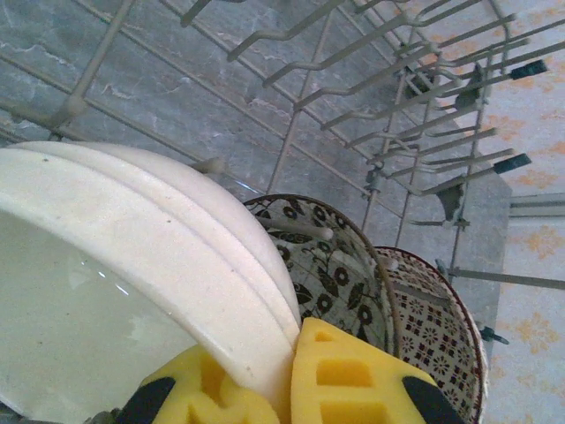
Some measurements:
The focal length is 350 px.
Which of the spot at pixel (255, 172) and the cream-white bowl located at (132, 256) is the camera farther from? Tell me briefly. I think the spot at pixel (255, 172).
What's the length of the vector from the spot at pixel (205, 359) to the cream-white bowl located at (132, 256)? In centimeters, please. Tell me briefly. approx 2.8 centimeters
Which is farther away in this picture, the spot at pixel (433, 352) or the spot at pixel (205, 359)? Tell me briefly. Probably the spot at pixel (433, 352).
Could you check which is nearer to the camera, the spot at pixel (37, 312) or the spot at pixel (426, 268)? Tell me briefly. The spot at pixel (37, 312), by the look of it.
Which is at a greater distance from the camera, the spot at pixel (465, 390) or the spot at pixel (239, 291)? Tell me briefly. The spot at pixel (465, 390), it's more distant.
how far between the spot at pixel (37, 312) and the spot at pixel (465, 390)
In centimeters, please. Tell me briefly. I'd say 16.4 centimeters.
